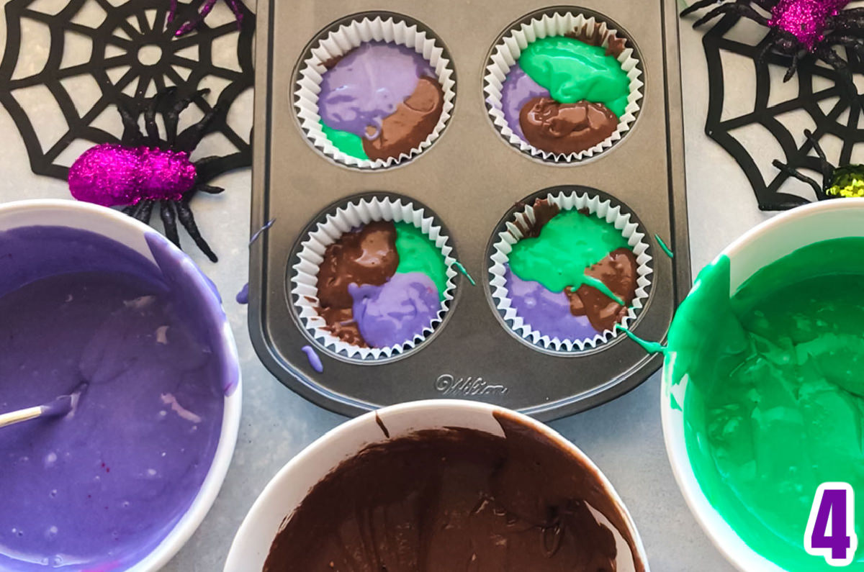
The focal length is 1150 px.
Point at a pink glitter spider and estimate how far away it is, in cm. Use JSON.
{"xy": [150, 168], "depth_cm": 48.0}
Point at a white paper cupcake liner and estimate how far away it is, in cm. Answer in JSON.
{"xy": [333, 235], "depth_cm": 48.7}
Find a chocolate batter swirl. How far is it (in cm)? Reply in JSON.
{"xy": [355, 269], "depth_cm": 48.8}
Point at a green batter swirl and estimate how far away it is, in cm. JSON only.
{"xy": [576, 72], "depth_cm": 48.8}
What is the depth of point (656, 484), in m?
0.465
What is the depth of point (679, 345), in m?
0.417
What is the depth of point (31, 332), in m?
0.481
